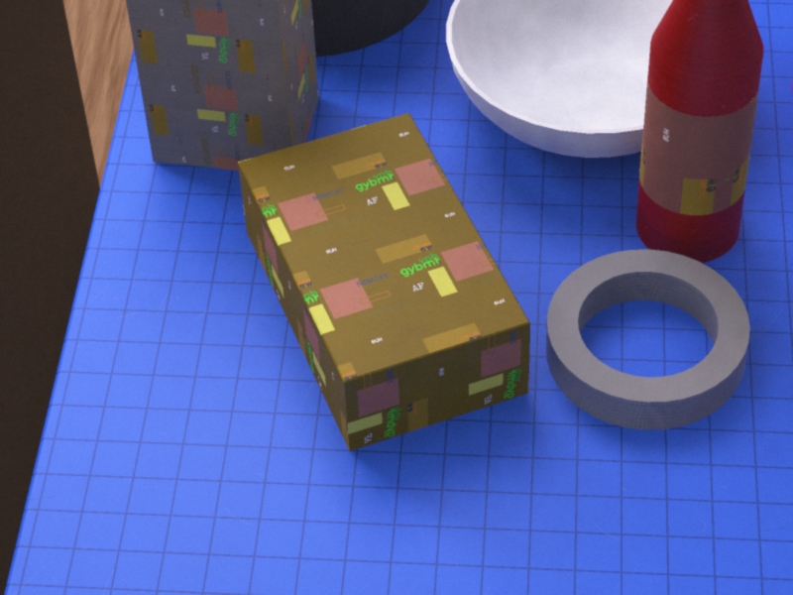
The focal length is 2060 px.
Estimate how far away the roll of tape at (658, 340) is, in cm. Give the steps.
Physical span: about 10.9 cm
Opposite edges: (546, 340), (748, 340)
Span in the image = 748 - 546 = 202 px
Distance = focal length * physical span / span in the image = 2060 * 10.9 / 202 = 111.2 cm
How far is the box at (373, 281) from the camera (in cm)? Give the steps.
Physical span: about 11.8 cm
Opposite edges: (288, 322), (478, 233)
Span in the image = sqrt((478 - 288)^2 + (322 - 233)^2) = 210 px
Distance = focal length * physical span / span in the image = 2060 * 11.8 / 210 = 115.8 cm
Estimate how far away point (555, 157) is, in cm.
123.8
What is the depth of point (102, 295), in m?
1.18
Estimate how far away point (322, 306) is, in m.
1.08
